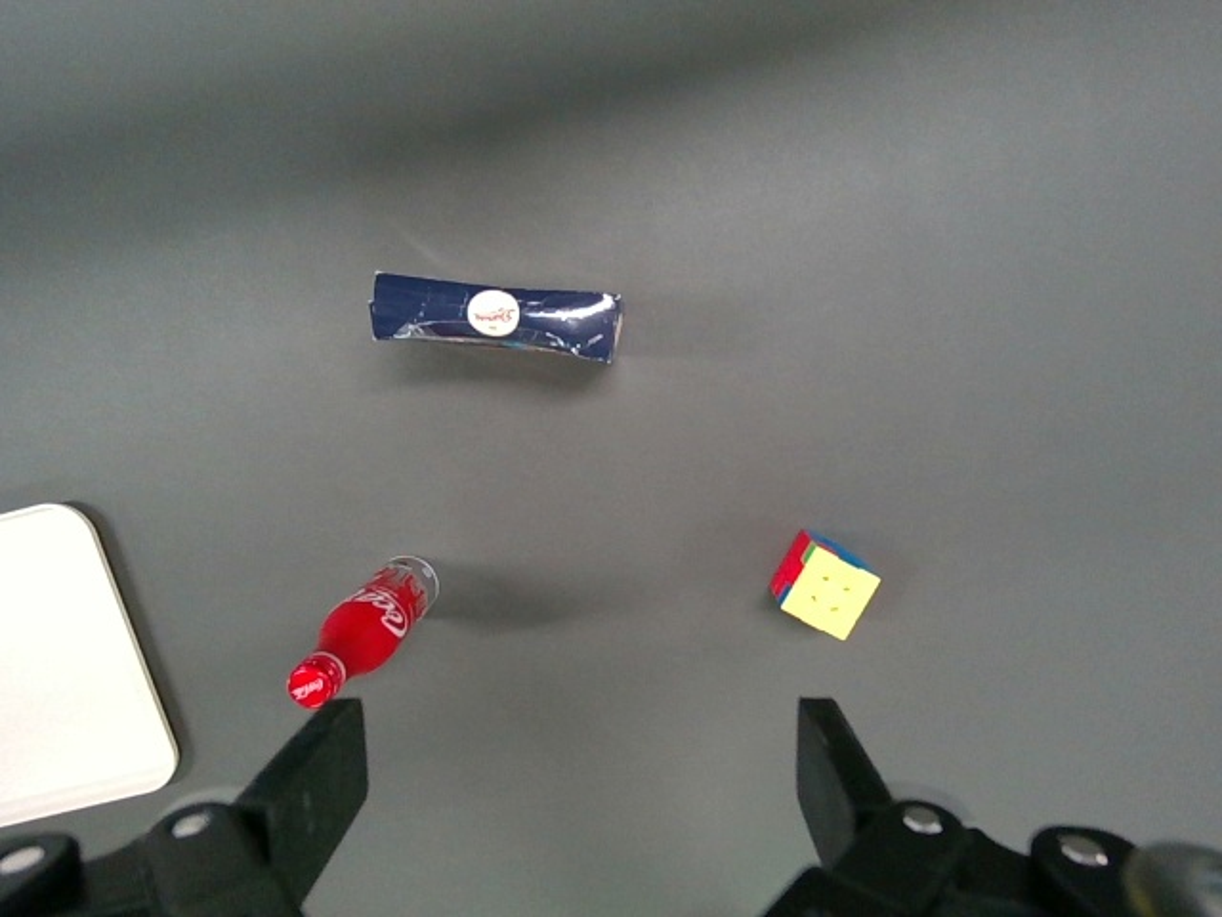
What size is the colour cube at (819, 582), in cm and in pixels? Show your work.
Real size: about 6.9 cm
Edge pixels: (784, 562), (863, 607)
Apparent size = sqrt((863 - 784)^2 + (607 - 562)^2) = 91 px
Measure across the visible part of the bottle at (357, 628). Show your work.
Real size: about 5.1 cm
Edge pixels: (336, 607), (387, 658)
Apparent size = sqrt((387 - 336)^2 + (658 - 607)^2) = 72 px
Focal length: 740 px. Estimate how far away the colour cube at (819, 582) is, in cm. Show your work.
Depth = focal length * real size / apparent size = 740 * 6.9 / 91 = 56.1 cm
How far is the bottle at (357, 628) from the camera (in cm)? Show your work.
Depth = focal length * real size / apparent size = 740 * 5.1 / 72 = 52.4 cm
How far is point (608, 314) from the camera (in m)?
0.462
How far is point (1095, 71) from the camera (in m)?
0.552
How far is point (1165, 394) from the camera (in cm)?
58.7
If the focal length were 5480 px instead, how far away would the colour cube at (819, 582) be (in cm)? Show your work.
Depth = focal length * real size / apparent size = 5480 * 6.9 / 91 = 415.5 cm
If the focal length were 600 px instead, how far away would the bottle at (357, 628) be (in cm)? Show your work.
Depth = focal length * real size / apparent size = 600 * 5.1 / 72 = 42.5 cm
